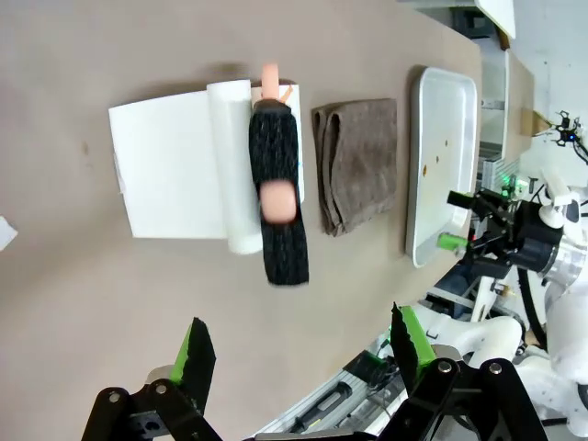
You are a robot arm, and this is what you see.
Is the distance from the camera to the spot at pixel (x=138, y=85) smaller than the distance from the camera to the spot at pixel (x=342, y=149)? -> yep
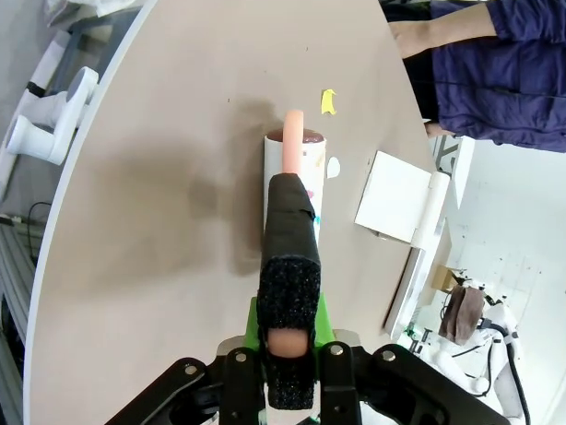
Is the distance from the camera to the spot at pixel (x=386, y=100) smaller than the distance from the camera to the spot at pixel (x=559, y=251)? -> yep
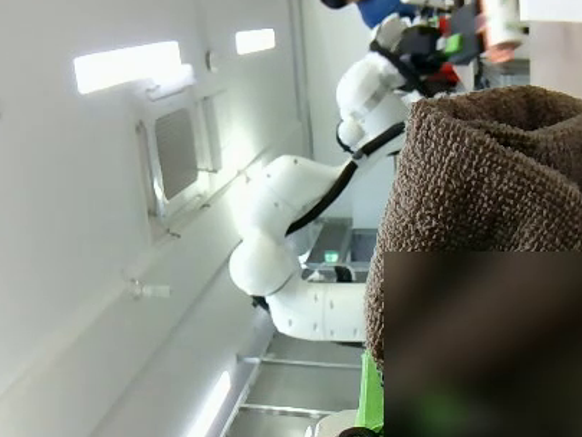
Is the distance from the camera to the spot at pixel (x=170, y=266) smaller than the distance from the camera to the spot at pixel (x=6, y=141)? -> nope
